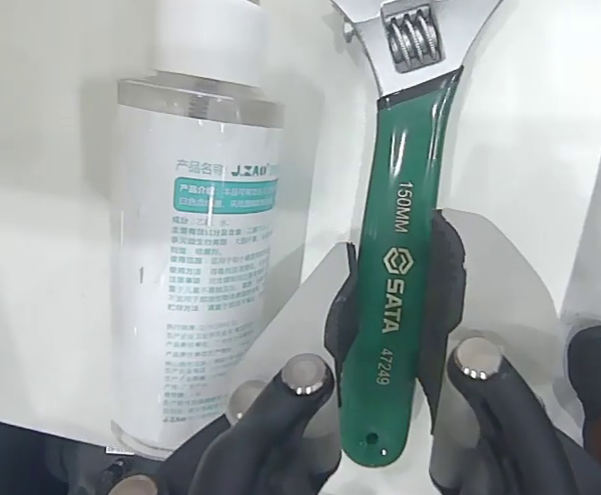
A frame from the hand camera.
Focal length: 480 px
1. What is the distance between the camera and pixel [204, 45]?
11.1cm
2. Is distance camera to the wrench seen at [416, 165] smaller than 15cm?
yes
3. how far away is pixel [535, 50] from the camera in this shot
11.5cm
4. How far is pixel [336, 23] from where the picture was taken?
12.9cm
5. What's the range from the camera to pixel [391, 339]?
12.6cm
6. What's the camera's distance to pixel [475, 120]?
12.4cm
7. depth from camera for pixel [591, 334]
66.8cm
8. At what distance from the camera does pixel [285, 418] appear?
8.2cm
